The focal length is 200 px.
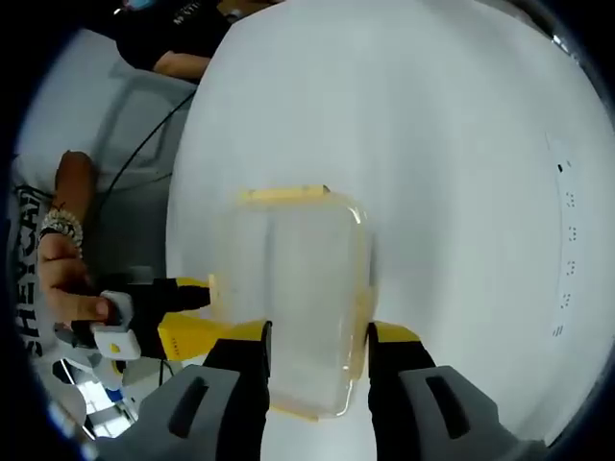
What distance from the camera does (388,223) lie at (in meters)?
0.172

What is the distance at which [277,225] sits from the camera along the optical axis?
19.1 centimetres

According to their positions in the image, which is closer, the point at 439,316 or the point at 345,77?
the point at 439,316

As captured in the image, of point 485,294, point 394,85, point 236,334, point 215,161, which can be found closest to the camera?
point 236,334

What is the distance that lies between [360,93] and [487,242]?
0.660 ft

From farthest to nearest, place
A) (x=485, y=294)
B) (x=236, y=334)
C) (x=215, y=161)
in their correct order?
(x=215, y=161) > (x=485, y=294) > (x=236, y=334)

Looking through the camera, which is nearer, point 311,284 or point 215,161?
point 311,284

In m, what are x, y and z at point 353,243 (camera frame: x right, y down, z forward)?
(0.032, 0.008, 0.170)

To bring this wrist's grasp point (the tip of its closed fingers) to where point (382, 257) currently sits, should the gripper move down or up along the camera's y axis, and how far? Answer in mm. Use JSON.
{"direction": "up", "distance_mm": 34}

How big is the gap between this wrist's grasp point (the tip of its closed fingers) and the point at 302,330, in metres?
0.076

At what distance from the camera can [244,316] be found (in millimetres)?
207

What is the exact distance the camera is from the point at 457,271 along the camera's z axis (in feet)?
0.487

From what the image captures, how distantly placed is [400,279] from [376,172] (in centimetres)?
9.9

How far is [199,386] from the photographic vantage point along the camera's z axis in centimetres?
4.5

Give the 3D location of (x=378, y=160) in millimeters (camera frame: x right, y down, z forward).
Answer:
(59, -68, 176)

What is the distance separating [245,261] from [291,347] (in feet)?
0.341

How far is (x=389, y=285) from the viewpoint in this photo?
169mm

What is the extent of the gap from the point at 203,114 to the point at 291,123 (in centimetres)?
19.1

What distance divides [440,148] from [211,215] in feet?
0.896

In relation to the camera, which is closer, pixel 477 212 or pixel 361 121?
pixel 477 212

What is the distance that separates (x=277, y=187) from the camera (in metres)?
0.208

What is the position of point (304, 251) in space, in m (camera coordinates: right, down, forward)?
(-0.010, 0.016, 0.182)

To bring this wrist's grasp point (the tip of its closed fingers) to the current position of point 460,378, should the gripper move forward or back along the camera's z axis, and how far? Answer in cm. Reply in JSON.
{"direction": "back", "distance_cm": 8.2}

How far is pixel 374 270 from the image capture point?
174 mm

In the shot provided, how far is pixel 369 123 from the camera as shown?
0.179 meters

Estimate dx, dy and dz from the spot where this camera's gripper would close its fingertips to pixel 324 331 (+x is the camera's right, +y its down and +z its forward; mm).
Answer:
(-2, 39, 52)

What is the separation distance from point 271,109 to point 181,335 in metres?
0.252
